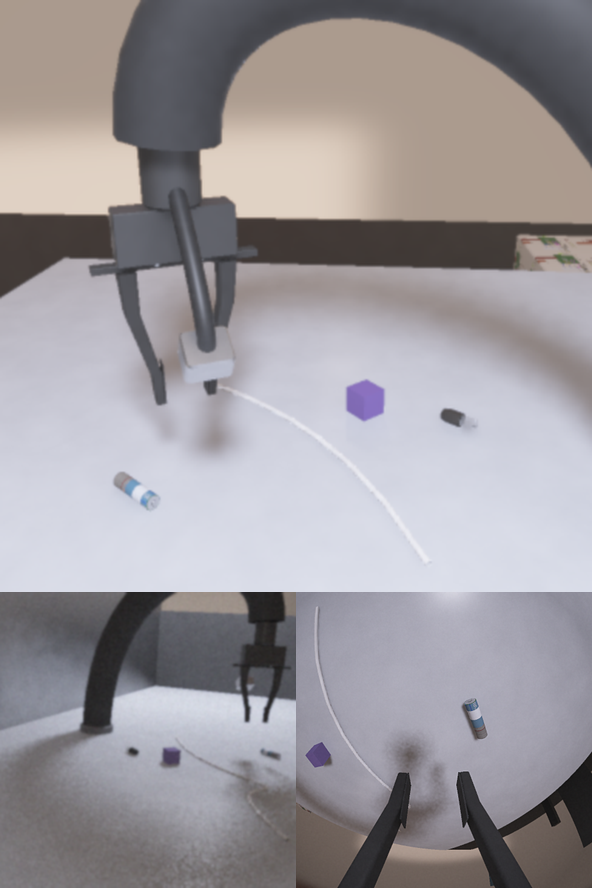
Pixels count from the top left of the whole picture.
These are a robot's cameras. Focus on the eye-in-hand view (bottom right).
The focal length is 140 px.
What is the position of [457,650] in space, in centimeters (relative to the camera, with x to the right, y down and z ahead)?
(1.6, -9.1, 12.0)

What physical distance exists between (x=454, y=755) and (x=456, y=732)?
1.55 inches

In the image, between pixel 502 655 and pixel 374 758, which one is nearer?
pixel 502 655

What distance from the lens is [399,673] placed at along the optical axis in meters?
0.129

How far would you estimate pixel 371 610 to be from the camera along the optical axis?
0.083m

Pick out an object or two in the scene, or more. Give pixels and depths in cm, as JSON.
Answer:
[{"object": "battery", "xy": [476, 717], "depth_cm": 15.1}, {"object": "block", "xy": [318, 755], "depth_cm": 15.3}]

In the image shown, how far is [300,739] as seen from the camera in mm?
157

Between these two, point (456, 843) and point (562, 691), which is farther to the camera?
point (456, 843)

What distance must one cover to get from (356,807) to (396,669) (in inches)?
14.10

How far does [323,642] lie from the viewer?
8.8 cm

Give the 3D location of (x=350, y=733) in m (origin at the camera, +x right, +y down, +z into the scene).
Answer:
(-0.131, -0.009, 0.163)

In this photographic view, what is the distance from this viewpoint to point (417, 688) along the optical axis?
0.140 meters

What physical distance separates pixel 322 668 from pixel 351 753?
0.448 ft

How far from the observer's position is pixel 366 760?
194mm

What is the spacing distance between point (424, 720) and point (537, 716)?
0.164 meters

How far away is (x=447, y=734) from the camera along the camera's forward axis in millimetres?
177

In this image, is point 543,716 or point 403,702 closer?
point 403,702

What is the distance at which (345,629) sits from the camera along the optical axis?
3.47 inches
